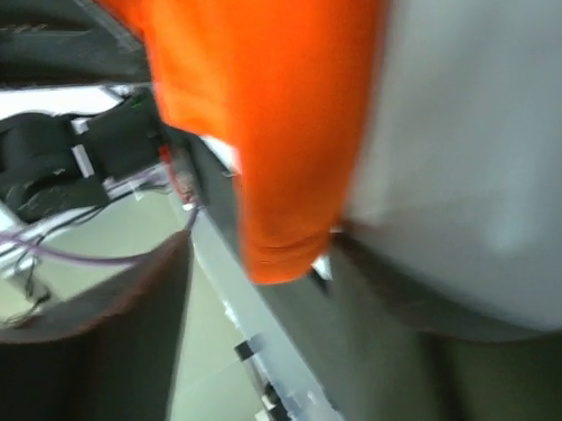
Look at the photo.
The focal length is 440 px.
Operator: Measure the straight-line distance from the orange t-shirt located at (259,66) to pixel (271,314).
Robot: 26.1 cm
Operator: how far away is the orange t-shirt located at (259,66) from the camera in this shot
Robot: 10.9 cm
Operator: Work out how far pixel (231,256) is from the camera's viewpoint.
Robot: 39.2 cm
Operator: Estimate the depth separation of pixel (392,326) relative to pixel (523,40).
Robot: 2.4 cm
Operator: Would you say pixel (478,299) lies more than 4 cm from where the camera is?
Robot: Yes
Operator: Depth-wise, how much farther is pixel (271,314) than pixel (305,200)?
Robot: 21.9 cm
